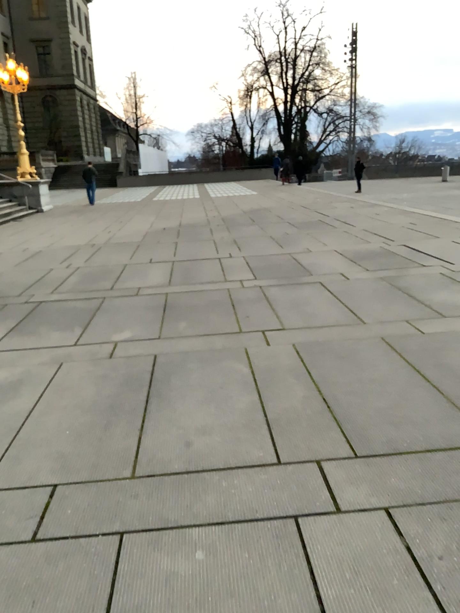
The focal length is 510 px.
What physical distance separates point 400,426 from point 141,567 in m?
1.63

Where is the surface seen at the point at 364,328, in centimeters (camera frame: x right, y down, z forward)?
(120, 25, 454)

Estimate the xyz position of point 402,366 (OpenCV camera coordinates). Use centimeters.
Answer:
(126, 48, 371)

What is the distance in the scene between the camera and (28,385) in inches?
147

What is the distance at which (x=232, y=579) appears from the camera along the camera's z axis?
190cm

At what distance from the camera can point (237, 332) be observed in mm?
4621

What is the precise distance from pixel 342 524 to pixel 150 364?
2212 mm

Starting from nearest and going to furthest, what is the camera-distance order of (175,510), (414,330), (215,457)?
1. (175,510)
2. (215,457)
3. (414,330)

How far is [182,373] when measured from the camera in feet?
12.5

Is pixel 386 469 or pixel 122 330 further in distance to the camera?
pixel 122 330

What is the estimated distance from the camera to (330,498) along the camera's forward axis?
2.31 m

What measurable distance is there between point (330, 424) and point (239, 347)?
56.7 inches

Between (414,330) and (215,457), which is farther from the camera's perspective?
(414,330)

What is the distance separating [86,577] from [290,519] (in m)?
0.85

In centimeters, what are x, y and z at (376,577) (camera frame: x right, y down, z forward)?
(54, 102, 188)

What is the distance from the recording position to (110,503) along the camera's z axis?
237 centimetres

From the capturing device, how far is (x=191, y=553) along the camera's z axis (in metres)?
2.04

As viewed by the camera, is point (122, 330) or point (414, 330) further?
point (122, 330)

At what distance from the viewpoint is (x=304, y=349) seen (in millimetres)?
4141

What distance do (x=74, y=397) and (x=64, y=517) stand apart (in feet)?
4.21

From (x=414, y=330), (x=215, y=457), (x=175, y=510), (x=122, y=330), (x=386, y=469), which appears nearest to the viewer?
(x=175, y=510)

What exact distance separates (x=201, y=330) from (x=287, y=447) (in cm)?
213

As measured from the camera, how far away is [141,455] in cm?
275
